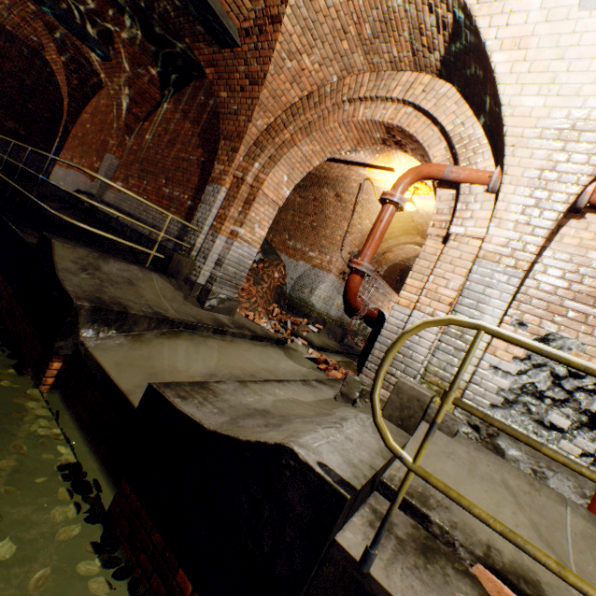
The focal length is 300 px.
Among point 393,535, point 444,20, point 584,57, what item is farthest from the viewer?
point 444,20

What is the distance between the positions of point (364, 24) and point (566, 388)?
5.08 m

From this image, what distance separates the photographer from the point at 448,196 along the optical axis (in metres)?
3.85

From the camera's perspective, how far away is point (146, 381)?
10.1 feet

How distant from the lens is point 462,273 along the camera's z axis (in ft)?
11.4

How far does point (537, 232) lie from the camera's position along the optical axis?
10.1 ft

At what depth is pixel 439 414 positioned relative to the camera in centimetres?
142

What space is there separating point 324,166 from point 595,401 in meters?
7.56

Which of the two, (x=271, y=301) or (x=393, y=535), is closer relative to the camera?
(x=393, y=535)

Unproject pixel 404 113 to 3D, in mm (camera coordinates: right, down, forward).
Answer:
(1580, -2727, 4424)

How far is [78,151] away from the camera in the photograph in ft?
33.9

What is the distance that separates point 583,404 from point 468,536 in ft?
6.14

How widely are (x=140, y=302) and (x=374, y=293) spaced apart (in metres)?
11.5

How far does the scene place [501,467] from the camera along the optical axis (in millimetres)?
2779

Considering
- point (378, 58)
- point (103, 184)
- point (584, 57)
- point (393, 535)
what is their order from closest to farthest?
1. point (393, 535)
2. point (584, 57)
3. point (378, 58)
4. point (103, 184)

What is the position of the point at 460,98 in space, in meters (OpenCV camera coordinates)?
(2.11, -2.60, 3.90)

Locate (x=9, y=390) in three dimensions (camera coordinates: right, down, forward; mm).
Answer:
(-3636, 1163, 3767)

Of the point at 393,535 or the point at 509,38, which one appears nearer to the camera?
the point at 393,535

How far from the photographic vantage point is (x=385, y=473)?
7.44 ft

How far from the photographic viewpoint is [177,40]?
21.0ft

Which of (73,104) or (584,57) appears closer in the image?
(584,57)

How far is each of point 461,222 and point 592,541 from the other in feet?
10.0

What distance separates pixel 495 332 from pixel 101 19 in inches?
386
